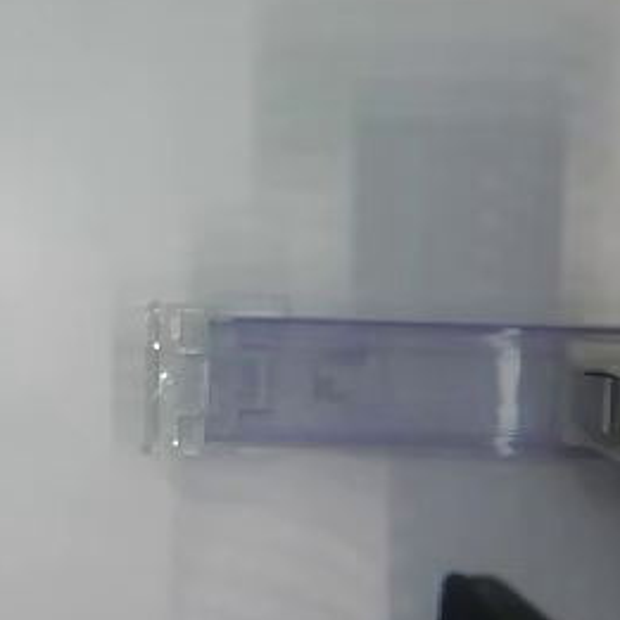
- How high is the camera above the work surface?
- 29.8 centimeters
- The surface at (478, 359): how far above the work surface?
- 0.0 centimeters
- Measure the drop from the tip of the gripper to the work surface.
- 18.3 centimeters
